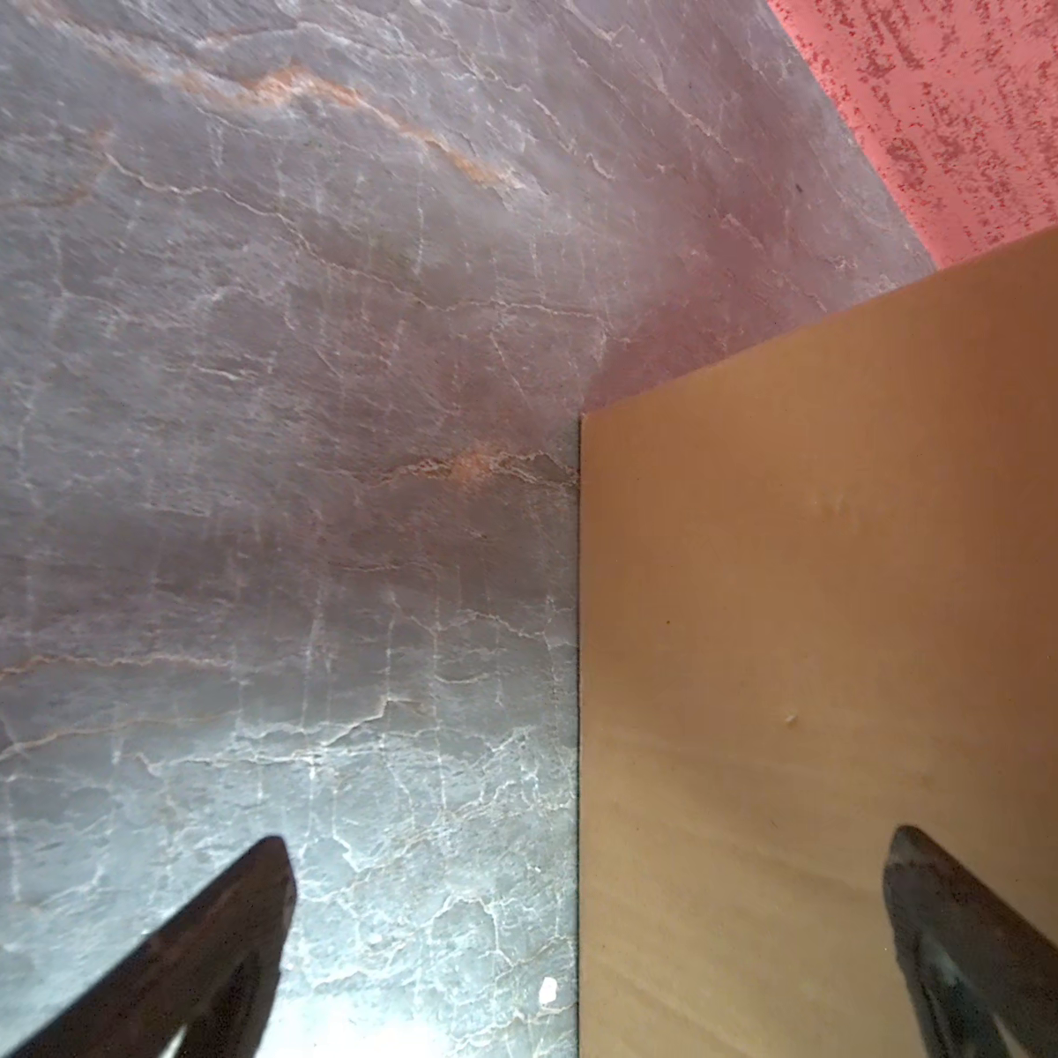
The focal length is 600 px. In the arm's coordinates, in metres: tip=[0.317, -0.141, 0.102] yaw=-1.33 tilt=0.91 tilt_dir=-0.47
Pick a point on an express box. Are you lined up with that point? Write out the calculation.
Express box: pixel (941, 642)
Going straight down, the gripper lands at: (361, 772)
Gap right in the image ~ 0.072 m
Gap up in the image ~ 0.033 m
Image right, in the arm's axes = (cos(yaw), sin(yaw)) = (cos(-1.33), sin(-1.33)) = (0.238, -0.971)
Image up, in the arm's axes = (-sin(yaw), cos(yaw)) = (0.971, 0.238)
Move = gap right * image right + gap up * image up = 0.072 * (0.238, -0.971) + 0.033 * (0.971, 0.238) = (0.049, -0.062) m
Target = tip + move = (0.317, -0.141) + (0.049, -0.062) = (0.366, -0.203) m
Length of the move = sqrt(0.049**2 + (-0.062)**2) = 0.079 m
Lined up (within 0.02 m)? 0.079 >= 0.02, so no
